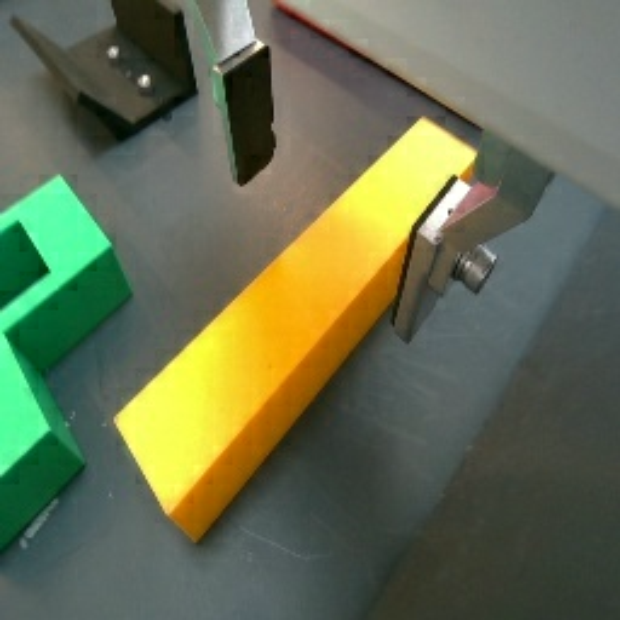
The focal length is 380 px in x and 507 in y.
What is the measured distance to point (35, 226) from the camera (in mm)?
197

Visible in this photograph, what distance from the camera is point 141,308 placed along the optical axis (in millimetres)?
209

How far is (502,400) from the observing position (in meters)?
0.168

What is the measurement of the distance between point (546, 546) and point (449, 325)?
9.7cm

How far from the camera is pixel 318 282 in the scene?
16.8cm

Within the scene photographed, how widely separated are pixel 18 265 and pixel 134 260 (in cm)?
6.1

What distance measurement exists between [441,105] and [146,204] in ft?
0.732

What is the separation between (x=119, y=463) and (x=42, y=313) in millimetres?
66

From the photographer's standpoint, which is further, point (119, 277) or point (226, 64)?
point (119, 277)

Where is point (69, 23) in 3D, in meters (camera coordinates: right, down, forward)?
(-0.228, -0.210, 0.364)

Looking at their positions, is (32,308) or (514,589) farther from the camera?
(32,308)

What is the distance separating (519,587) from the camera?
0.112 meters

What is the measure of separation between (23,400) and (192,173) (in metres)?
0.151

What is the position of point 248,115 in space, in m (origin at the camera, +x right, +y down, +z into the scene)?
(-0.022, -0.058, 0.150)

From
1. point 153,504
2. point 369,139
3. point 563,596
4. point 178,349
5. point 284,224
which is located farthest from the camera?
point 369,139

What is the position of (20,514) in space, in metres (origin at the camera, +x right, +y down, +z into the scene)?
(-0.115, 0.063, 0.153)

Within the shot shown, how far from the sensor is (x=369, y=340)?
0.196 m

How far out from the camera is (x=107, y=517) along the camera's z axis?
0.160 m

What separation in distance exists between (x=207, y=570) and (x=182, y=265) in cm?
12.6

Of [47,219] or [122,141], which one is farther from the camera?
[122,141]

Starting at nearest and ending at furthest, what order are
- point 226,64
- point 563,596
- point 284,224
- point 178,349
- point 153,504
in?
point 563,596
point 226,64
point 153,504
point 178,349
point 284,224

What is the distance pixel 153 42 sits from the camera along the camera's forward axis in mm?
303

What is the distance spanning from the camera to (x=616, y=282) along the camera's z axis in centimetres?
17.5
